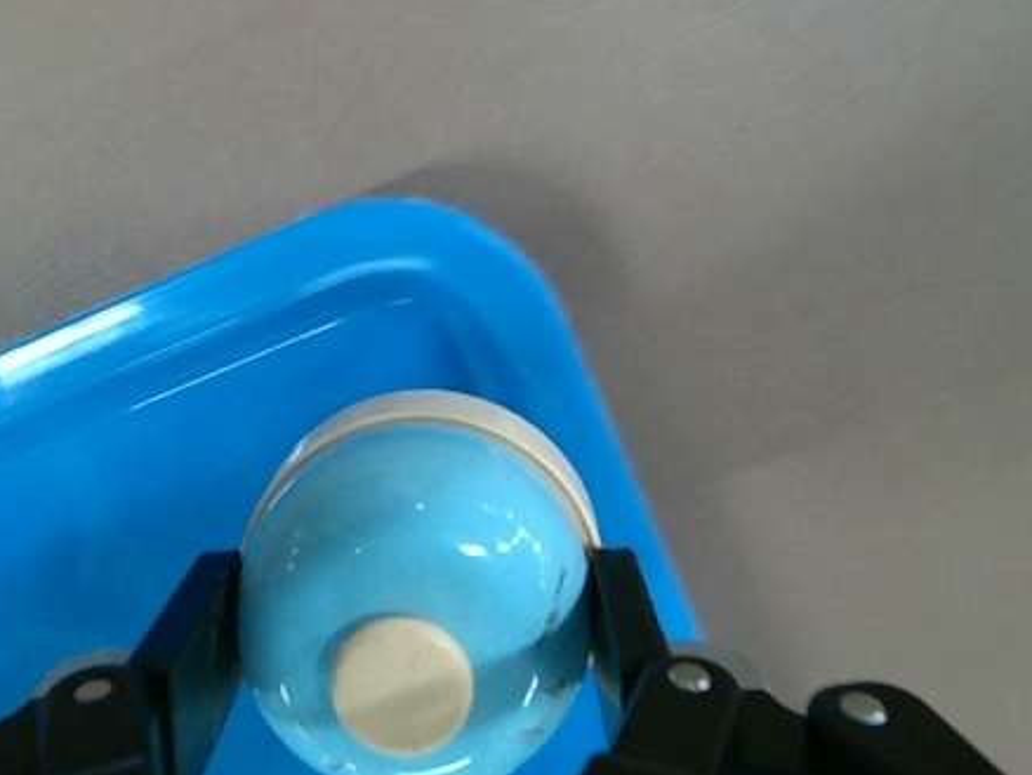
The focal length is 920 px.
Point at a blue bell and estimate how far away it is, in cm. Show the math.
Location: (411, 594)
Endpoints: (241, 584), (587, 607)
Span in pixels = sqrt((587 - 241)^2 + (607 - 584)^2) = 347 px
True span: about 5.2 cm
Depth = focal length * true span / span in pixels = 920 * 5.2 / 347 = 13.8 cm
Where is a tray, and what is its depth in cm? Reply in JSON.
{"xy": [20, 422], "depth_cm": 19.3}
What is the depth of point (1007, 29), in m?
0.20
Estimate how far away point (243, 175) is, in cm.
20.5
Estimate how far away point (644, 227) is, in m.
0.20
